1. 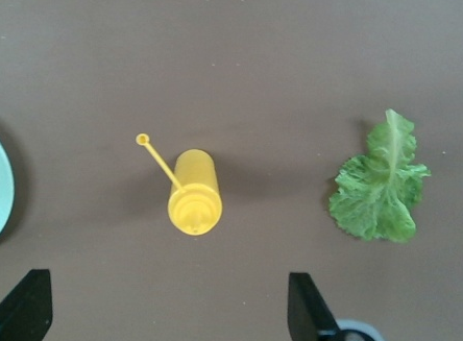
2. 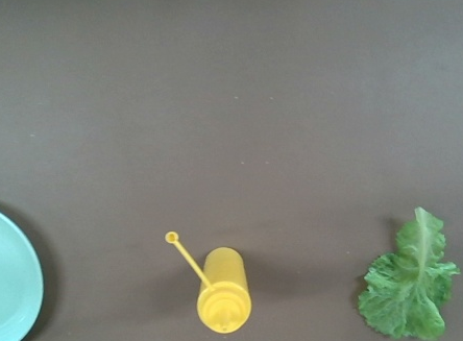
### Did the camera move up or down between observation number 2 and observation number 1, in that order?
Down.

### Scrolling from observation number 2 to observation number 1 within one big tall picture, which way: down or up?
Down.

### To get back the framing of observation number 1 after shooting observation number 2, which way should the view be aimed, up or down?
Down.

